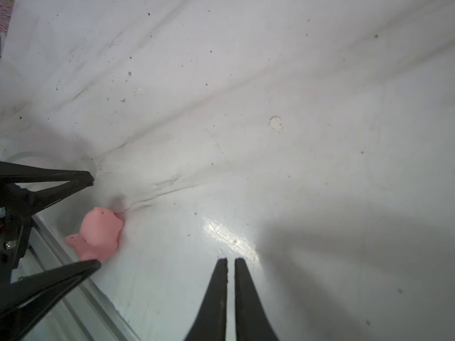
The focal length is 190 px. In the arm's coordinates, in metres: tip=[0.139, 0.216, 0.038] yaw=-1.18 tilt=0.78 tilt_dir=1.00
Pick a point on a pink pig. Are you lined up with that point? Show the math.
Pink pig: at (94, 243)
Spot straight below the gripper: (248, 252)
Offset right in the image ≈ -0.129 m
Offset up in the image ≈ -0.005 m (measured in the arm's xy plane; from this camera angle, the point appears above the landing spot)
Image right, in the arm's axes = (cos(yaw), sin(yaw)) = (cos(-1.18), sin(-1.18)) = (0.381, -0.925)
Image up, in the arm's axes = (-sin(yaw), cos(yaw)) = (0.925, 0.381)
Move = offset right × image right + offset up × image up = -0.129 × (0.381, -0.925) + (-0.005) × (0.925, 0.381) = (-0.054, 0.117) m
New position = tip + move = (0.139, 0.216) + (-0.054, 0.117) = (0.085, 0.333) m
Distance to move = √((-0.054)² + 0.117²) = 0.129 m
Lined up (within 0.02 m)? 0.129 ≥ 0.02, so no
